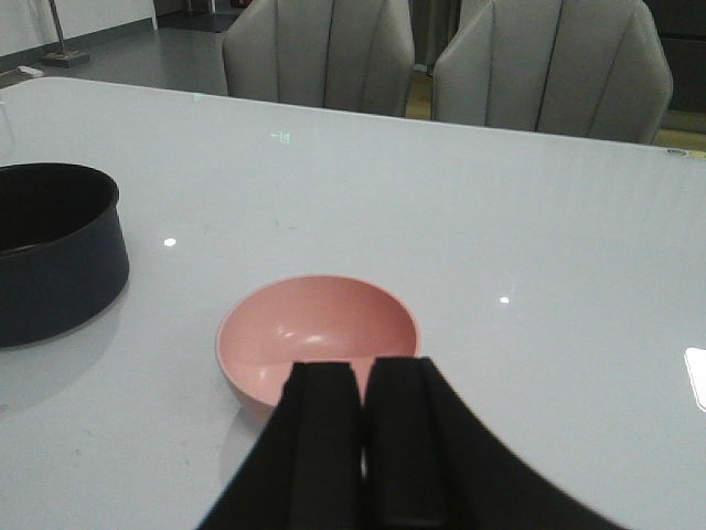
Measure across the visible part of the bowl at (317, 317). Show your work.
True size ~ 13.2 cm
Opposite edges: (219, 361), (412, 316)
Size in pixels = sqrt((412 - 219)**2 + (361 - 316)**2) = 198 px
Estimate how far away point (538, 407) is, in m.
0.382
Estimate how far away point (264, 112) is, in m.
0.901
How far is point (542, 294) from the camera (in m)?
0.493
